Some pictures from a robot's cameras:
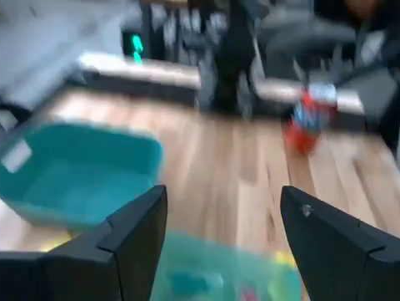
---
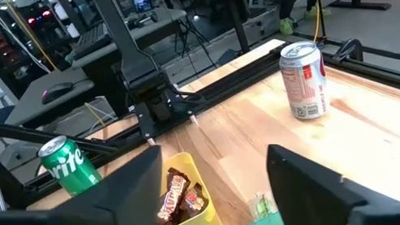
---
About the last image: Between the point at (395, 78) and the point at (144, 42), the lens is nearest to the point at (395, 78).
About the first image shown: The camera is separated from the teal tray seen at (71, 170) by 43.8 cm.
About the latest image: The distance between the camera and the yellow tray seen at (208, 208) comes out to 31.3 cm.
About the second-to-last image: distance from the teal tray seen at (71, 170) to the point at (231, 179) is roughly 26.2 cm
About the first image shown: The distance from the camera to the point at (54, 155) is 43.4 cm.
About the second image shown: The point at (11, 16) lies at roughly 290.3 cm from the camera.
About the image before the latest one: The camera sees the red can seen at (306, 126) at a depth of 47.9 cm.
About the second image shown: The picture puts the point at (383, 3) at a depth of 262.7 cm.
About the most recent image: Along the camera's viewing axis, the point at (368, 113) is 42.2 cm out.
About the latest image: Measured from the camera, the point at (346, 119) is 43.0 cm away.
